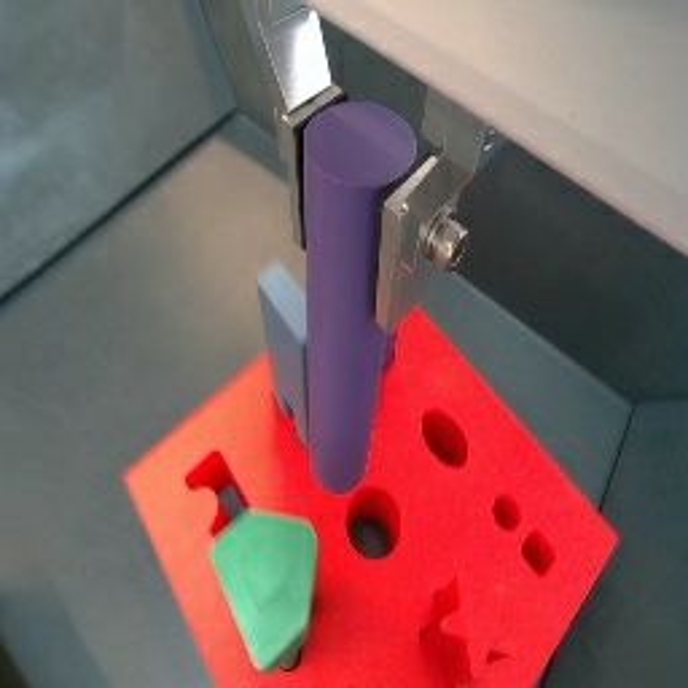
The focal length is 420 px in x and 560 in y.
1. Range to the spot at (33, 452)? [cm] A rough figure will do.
about 33 centimeters
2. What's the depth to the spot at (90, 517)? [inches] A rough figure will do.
about 12 inches
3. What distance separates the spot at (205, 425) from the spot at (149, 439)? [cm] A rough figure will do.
about 8 centimeters
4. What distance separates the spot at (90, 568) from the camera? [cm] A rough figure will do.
about 30 centimeters
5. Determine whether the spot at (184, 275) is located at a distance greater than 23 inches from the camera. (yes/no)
no
